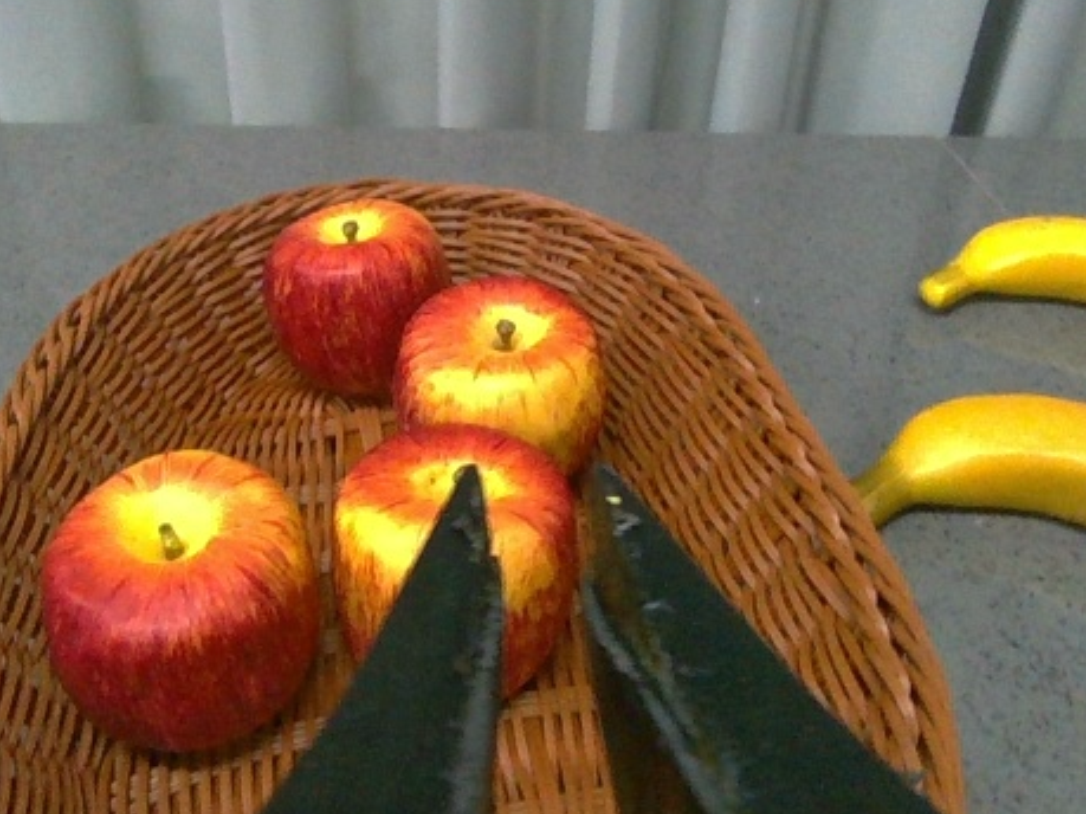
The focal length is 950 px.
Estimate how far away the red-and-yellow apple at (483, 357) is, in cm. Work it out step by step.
Physical size ≈ 6.7 cm
Edge pixels: (403, 334), (603, 392)
Size in pixels = √((603 − 403)² + (392 − 334)²) = 208 px
Distance from the camera = focal length × physical size ÷ size in pixels = 950 × 6.7 ÷ 208 = 30.6 cm
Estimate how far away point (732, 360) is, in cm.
30.1
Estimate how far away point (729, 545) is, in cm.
27.1
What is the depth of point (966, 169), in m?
0.580
